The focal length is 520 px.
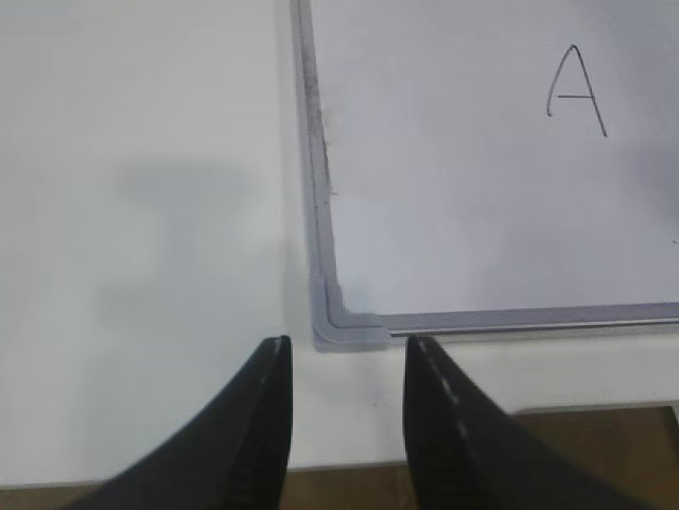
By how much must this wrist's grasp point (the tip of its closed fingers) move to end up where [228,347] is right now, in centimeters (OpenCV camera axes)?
(-7.3, 3.4, 20.9)

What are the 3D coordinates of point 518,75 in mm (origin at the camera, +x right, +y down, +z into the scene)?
(157, -142, 463)

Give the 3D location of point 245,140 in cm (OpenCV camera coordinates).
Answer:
(-7.4, -7.7, 41.3)

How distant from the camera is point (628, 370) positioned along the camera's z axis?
0.34m

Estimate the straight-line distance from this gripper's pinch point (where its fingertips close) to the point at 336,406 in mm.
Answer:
206

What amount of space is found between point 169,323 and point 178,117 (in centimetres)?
17.6

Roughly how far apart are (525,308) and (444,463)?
286 millimetres

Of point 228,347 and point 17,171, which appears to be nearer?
point 228,347

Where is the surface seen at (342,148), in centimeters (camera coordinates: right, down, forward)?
(0.2, -7.1, 41.2)

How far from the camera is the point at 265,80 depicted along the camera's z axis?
44.7 cm

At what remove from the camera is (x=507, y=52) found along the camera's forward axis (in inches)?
18.81

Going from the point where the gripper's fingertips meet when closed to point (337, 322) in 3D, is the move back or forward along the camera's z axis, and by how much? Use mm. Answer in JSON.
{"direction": "forward", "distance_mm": 219}

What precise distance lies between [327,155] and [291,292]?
119mm

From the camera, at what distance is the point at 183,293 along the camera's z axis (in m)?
0.35

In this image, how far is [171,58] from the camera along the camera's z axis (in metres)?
0.45

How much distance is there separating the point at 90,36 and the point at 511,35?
0.38 metres

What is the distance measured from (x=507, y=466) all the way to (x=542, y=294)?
1.014 ft

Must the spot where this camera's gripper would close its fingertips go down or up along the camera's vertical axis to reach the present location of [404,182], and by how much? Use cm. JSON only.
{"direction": "up", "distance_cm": 7.8}

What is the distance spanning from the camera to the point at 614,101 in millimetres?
453

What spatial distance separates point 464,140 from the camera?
42.2cm

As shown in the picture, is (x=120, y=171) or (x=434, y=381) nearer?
(x=434, y=381)

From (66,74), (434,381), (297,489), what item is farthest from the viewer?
(66,74)

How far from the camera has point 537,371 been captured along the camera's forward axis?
0.33 metres

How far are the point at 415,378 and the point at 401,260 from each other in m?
0.26

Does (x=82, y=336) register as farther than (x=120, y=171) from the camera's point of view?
No

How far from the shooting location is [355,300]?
348 mm

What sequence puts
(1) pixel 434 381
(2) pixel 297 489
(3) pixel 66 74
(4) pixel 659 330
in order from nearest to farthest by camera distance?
1. (1) pixel 434 381
2. (2) pixel 297 489
3. (4) pixel 659 330
4. (3) pixel 66 74
